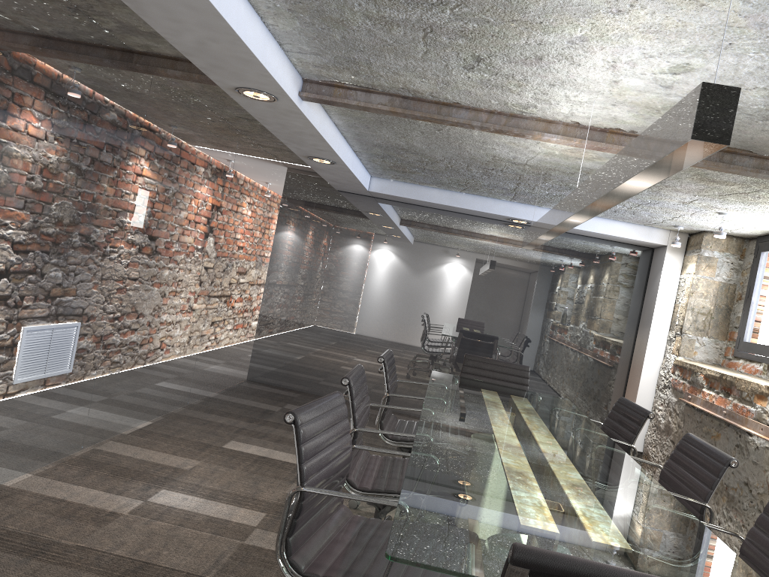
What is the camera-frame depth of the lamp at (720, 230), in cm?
465.2
